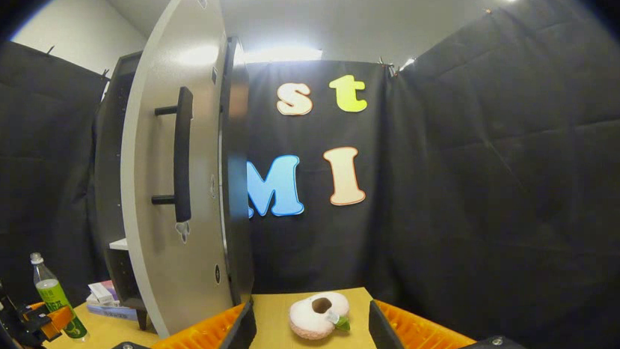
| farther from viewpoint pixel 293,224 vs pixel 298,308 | Pixel 293,224 |
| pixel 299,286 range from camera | 95 cm |
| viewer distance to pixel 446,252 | 70 cm |
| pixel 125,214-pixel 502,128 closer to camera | Pixel 125,214 |
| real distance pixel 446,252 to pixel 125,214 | 88 cm |
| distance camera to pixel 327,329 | 51 cm |
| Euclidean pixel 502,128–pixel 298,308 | 87 cm |
